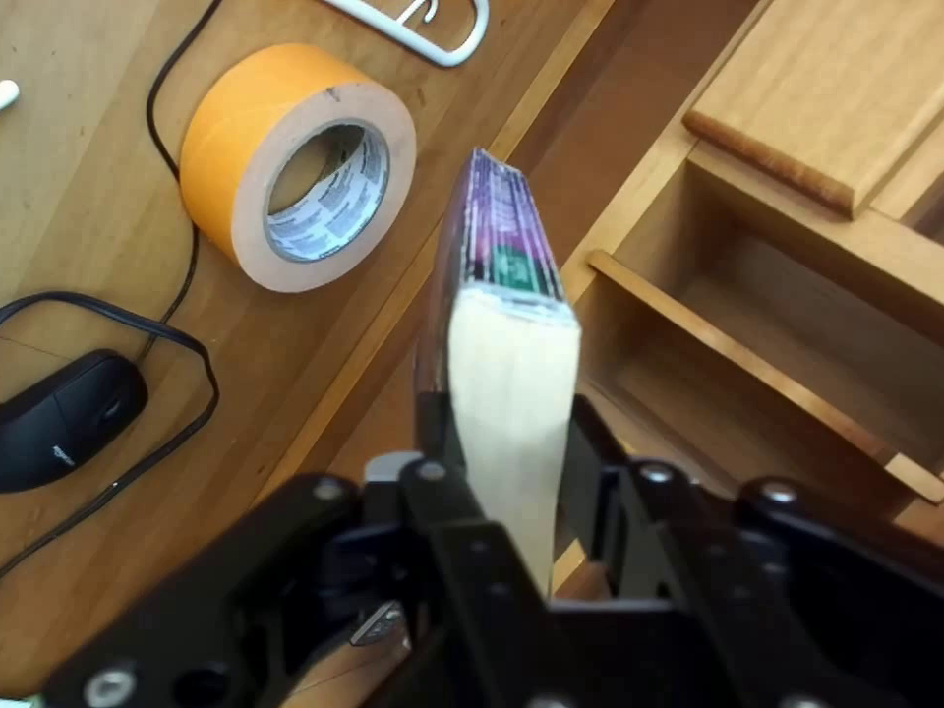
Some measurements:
1. Which is farther from the spot the photo was taken from, the cubbyholes seen at column 759, row 368 or the book seen at column 513, row 364?
cubbyholes
2. From where this photo was taken, how far away is the orange tape roll seen at column 258, row 138 (centimeters)?
32.2
3. teleop here, will the orange tape roll seen at column 258, row 138 fit between the pads at 6 centimetres open? (Y/N)
N
